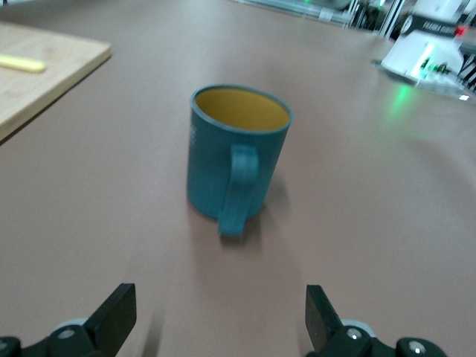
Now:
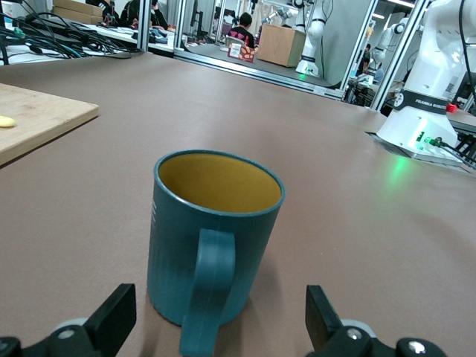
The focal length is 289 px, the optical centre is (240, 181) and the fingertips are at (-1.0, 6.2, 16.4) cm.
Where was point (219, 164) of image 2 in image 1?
[238, 96]
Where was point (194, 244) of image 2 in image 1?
[226, 156]
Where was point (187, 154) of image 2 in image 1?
[212, 88]
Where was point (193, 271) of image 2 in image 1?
[229, 173]
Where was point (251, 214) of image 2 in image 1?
[268, 132]
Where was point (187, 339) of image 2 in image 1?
[226, 221]
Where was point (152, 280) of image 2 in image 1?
[193, 185]
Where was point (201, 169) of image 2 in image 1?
[225, 101]
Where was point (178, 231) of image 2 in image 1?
[214, 147]
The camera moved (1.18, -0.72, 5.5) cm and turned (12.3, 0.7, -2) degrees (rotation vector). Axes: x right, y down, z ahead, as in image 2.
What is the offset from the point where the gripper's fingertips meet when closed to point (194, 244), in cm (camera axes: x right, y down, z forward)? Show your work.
Match in image 1: (226, 156)
Lens distortion: small
Corrected for the turn = (226, 156) rotated by (-12.3, -0.7, 2) degrees = (222, 218)
Shift in x = 222 − 194 = 28 px
Pixels from centre = 222 − 240 = -18 px
Depth = (focal length × move right − pixels from centre × move ahead) ÷ shift = (289 × 1.18 − (-18) × 5.5) ÷ 28 = (341.02 − (-99)) ÷ 28 = 440.02 ÷ 28 = 15.7 cm
Right of the camera = (x − centre x) × depth ÷ focal length = (194 − 240) × 15.7 ÷ 289 = -2.5 cm
Down from the camera = (y − centre y) × depth ÷ focal length = (244 − 181) × 15.7 ÷ 289 = 3.4 cm
Offset = (right, down, depth) − fingertips = (-2.5, 3.4, 15.7) − (-1.0, 6.2, 16.4) = (-1.5, -2.8, -0.7) cm
Between the fingers? no
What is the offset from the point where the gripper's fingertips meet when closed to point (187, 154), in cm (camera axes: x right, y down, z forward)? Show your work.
Match in image 1: (212, 88)
Lens distortion: small
Corrected for the turn = (212, 88) rotated by (-12.3, -0.7, 2) degrees = (212, 152)
Shift in x = 212 − 187 = 25 px
Pixels from centre = 212 − 240 = -28 px
Depth = (focal length × move right − pixels from centre × move ahead) ÷ shift = (289 × 1.18 − (-28) × 5.5) ÷ 25 = (341.02 − (-154)) ÷ 25 = 495.02 ÷ 25 = 19.8 cm
Right of the camera = (x − centre x) × depth ÷ focal length = (187 − 240) × 19.8 ÷ 289 = -3.6 cm
Down from the camera = (y − centre y) × depth ÷ focal length = (154 − 181) × 19.8 ÷ 289 = -1.8 cm
Offset = (right, down, depth) − fingertips = (-3.6, -1.8, 19.8) − (-1.0, 6.2, 16.4) = (-2.6, -8.0, 3.4) cm
Between the fingers? no
